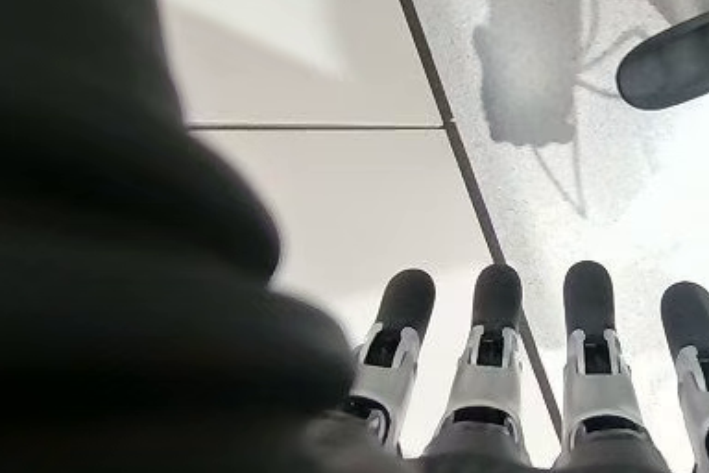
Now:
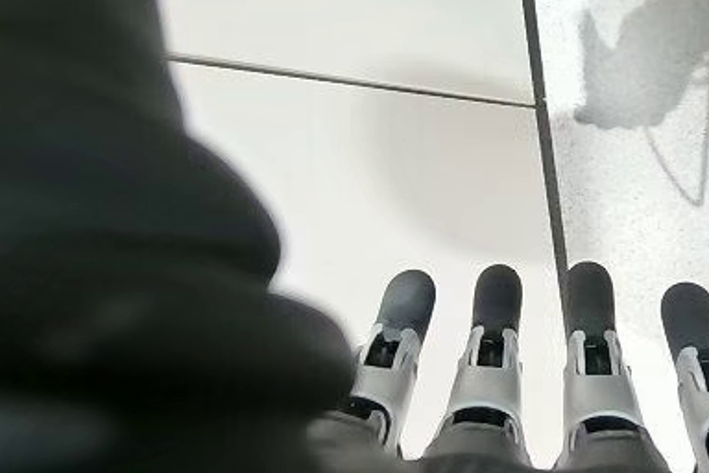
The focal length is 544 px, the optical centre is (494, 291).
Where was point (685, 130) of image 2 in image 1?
[596, 123]
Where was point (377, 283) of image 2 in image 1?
hidden
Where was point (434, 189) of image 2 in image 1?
[361, 227]
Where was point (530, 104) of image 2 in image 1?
[439, 125]
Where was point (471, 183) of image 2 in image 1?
[398, 215]
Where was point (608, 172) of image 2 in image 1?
[531, 179]
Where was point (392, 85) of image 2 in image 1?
[292, 127]
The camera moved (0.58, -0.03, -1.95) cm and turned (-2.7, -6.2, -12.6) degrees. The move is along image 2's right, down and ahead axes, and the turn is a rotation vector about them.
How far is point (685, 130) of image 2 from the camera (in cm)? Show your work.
In image 1: (596, 123)
Lens distortion: small
Without the rotation = (596, 123) rotated by (2.7, 6.2, 12.6) degrees = (699, 123)
Shift in x = 699 - 685 = 14 px
Pixels from centre = 699 - 494 = 205 px
Depth = (focal length * move right - pixels from centre * move ahead) / shift = (544 * 0.58 - 205 * (-1.95)) / 14 = (315.52 - (-399.75)) / 14 = 715.27 / 14 = 51.1 cm
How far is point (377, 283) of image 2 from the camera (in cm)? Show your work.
In image 1: hidden, so can't triangulate
Estimated depth: about 29.0 cm
